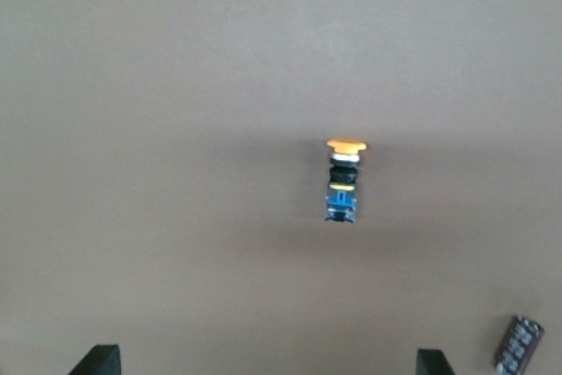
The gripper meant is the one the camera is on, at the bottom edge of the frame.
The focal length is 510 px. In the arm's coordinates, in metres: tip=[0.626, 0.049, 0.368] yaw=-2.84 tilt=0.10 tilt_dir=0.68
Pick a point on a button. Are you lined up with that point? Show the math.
Button: pixel (340, 181)
Spot straight below the gripper: (326, 180)
Gap right in the image ≈ 0.016 m
Gap up in the image ≈ 0.004 m
Image right, in the arm's axes = (cos(yaw), sin(yaw)) = (cos(-2.84), sin(-2.84)) = (-0.955, -0.297)
Image up, in the arm's axes = (-sin(yaw), cos(yaw)) = (0.297, -0.955)
Move = gap right × image right + gap up × image up = 0.016 × (-0.955, -0.297) + 0.004 × (0.297, -0.955) = (-0.014, -0.009) m
Target = tip + move = (0.626, 0.049) + (-0.014, -0.009) = (0.612, 0.040) m
Distance to move = √((-0.014)² + (-0.009)²) = 0.017 m
Lined up (within 0.02 m)? 0.017 < 0.02, so yes
